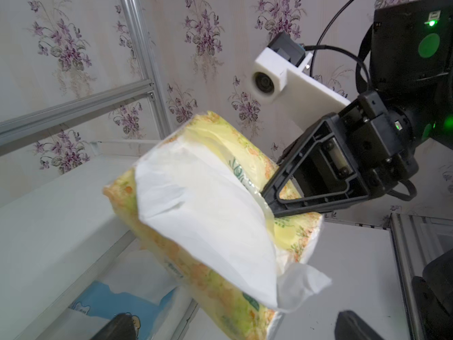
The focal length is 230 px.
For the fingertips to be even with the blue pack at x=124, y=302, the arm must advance 130 millimeters.
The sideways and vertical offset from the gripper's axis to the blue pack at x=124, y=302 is 134 millimeters left and 150 millimeters down.
